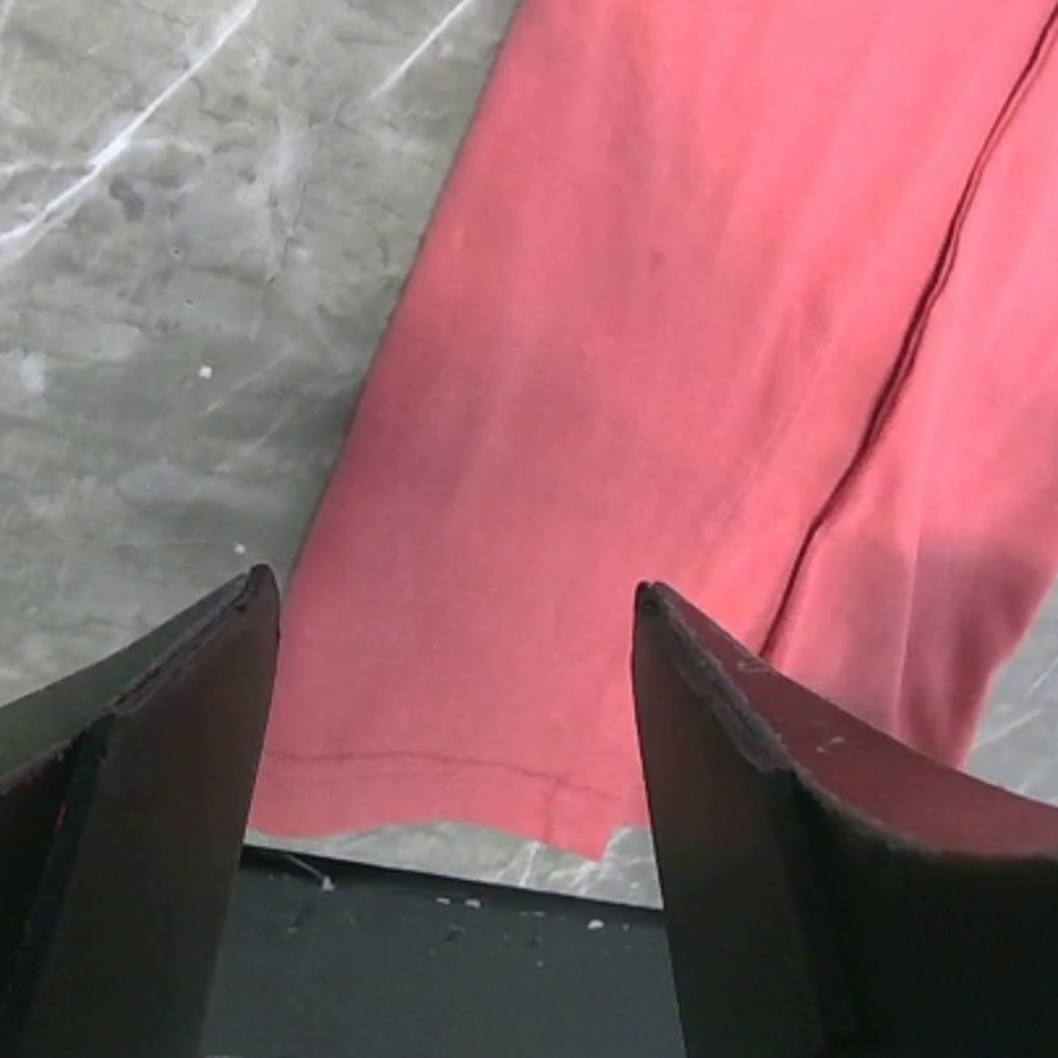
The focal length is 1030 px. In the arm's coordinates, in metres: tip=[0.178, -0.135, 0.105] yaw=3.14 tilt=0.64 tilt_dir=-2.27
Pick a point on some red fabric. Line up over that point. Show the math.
Red fabric: pixel (871, 160)
Where the gripper would land: (283, 398)
Error right in the picture ≈ 0.159 m
Error up in the picture ≈ 0.046 m
Picture right, in the arm's axes = (cos(yaw), sin(yaw)) = (cos(3.14), sin(3.14)) = (-1.000, 0.002)
Picture up, in the arm's axes = (-sin(yaw), cos(yaw)) = (-0.002, -1.000)
Move = error right × picture right + error up × picture up = 0.159 × (-1.000, 0.002) + 0.046 × (-0.002, -1.000) = (-0.159, -0.046) m
Target = tip + move = (0.178, -0.135) + (-0.159, -0.046) = (0.019, -0.181) m
Length of the move = √((-0.159)² + (-0.046)²) = 0.166 m
Lined up before the move (within 0.02 m)? 0.166 ≥ 0.02, so no
